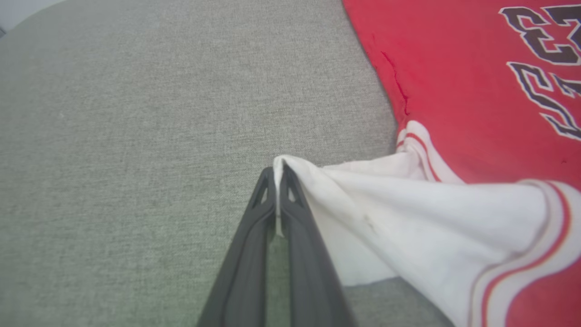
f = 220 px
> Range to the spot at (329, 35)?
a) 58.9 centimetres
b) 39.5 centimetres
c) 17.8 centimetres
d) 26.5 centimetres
c
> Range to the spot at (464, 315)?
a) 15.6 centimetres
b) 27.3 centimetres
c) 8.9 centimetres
c
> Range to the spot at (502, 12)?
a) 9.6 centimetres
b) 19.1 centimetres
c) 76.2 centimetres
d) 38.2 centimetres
b
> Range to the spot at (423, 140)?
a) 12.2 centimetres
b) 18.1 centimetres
a
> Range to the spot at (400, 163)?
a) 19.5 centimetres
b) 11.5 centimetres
b
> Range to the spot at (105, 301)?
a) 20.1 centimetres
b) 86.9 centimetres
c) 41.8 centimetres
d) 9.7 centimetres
d
